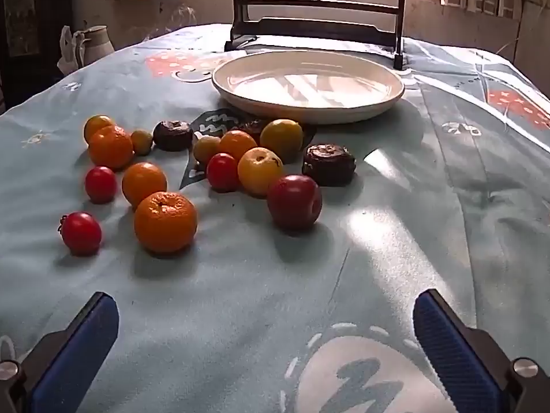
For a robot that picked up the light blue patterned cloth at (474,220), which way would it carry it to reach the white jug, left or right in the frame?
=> left
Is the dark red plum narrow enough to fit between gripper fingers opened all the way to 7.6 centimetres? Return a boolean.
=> true
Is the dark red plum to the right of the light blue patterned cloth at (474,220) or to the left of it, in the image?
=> left
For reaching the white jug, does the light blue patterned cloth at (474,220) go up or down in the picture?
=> up
